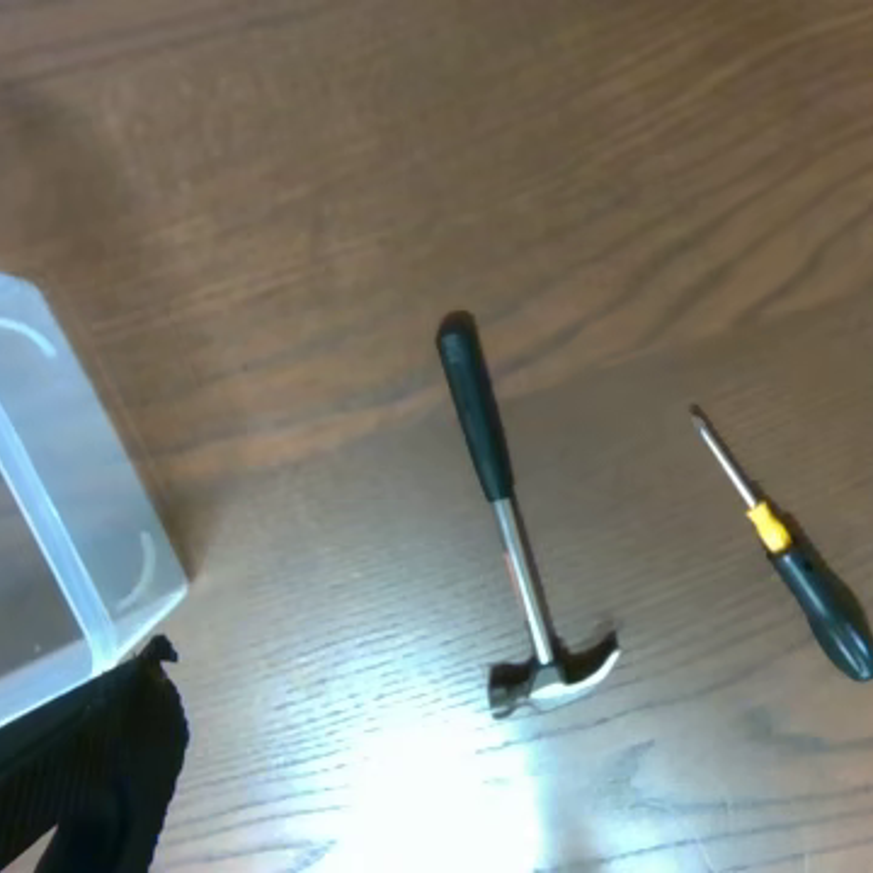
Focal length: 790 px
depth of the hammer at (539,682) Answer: 14.6 in
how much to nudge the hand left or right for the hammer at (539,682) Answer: left by 0.3 in
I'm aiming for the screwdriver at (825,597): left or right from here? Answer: right
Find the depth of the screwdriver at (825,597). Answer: 14.5 in
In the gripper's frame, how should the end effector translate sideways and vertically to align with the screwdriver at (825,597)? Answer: right by 5.0 in, down by 6.0 in
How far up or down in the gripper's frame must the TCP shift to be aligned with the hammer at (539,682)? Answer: down by 7.5 in
